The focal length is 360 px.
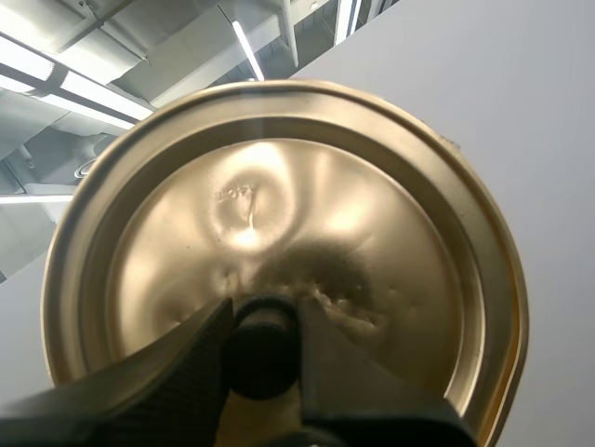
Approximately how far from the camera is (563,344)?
35.0 cm

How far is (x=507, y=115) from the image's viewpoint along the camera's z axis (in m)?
0.307

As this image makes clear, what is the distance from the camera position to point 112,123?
5.920ft

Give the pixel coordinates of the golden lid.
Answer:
(279, 206)

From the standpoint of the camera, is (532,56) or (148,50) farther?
(148,50)

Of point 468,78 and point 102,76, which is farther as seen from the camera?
point 102,76

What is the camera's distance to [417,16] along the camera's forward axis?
0.310m

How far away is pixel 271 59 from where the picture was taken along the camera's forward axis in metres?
2.480

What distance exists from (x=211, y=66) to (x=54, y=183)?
3.863ft

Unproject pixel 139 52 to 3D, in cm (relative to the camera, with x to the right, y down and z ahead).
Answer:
(-84.8, -87.7, 184.9)

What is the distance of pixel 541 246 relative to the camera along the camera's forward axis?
322 mm

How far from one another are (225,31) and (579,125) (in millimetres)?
2087

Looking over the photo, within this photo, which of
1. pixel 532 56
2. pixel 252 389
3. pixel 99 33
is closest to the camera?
pixel 252 389

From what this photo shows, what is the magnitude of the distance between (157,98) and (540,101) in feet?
7.516

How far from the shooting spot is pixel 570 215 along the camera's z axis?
12.46 inches

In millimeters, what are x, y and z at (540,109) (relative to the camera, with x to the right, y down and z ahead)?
(203, -97, 307)

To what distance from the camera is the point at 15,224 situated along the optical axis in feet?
7.058

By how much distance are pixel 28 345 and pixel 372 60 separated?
1.301 ft
